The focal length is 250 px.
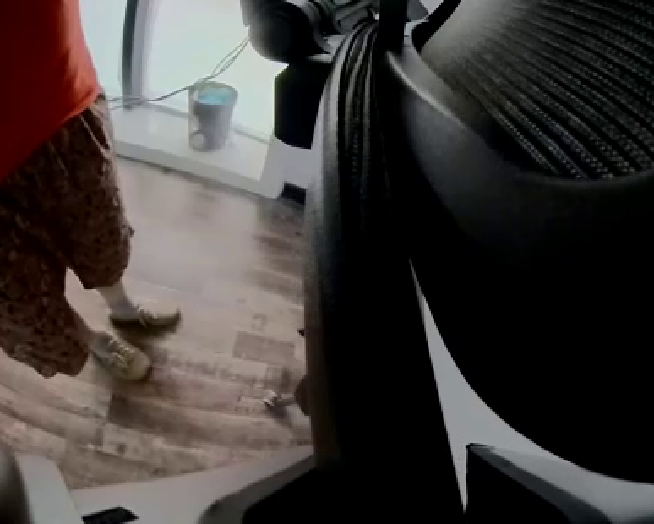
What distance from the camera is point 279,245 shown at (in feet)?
4.106

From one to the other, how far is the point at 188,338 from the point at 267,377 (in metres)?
0.314

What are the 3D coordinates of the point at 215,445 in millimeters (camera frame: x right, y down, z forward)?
(-398, 558, 708)

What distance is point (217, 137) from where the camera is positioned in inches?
49.78

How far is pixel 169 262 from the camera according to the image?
1.021 meters

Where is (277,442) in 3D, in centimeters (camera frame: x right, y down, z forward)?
(-20.3, 59.8, 76.8)

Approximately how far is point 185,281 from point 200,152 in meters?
0.673

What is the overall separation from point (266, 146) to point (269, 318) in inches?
37.24

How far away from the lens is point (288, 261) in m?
1.219

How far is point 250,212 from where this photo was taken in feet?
4.268

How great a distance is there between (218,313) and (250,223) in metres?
0.465

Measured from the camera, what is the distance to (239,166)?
1.323m

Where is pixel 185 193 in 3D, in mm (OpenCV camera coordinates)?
(-674, -331, 1224)

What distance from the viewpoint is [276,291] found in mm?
1112

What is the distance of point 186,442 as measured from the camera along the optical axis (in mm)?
689

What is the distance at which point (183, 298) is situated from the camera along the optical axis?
0.961 metres
